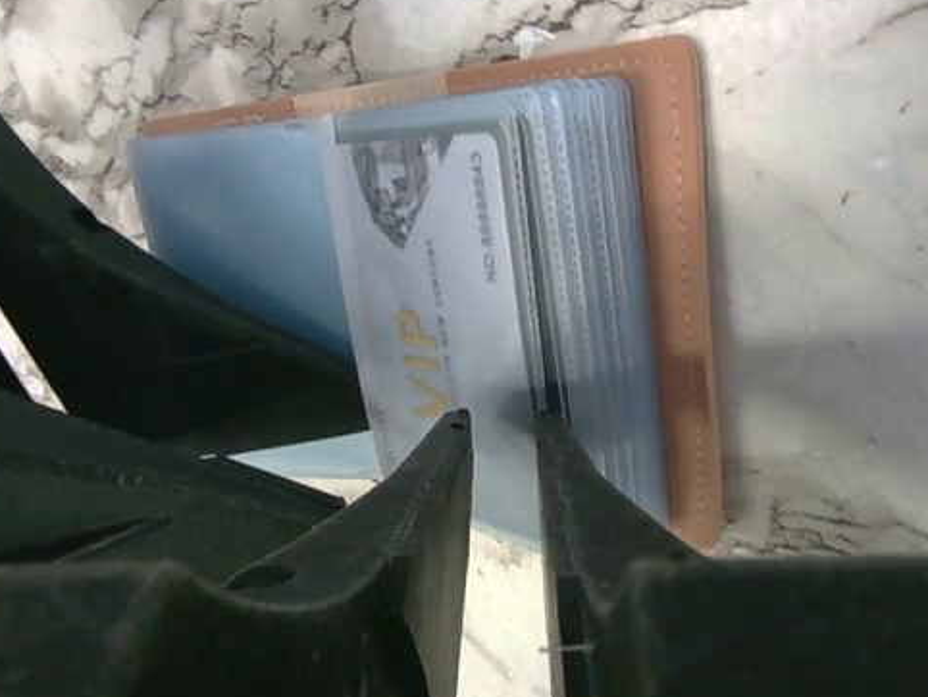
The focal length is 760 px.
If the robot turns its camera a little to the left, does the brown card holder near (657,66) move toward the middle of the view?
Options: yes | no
no
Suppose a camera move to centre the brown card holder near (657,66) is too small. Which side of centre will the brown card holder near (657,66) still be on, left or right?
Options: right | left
right
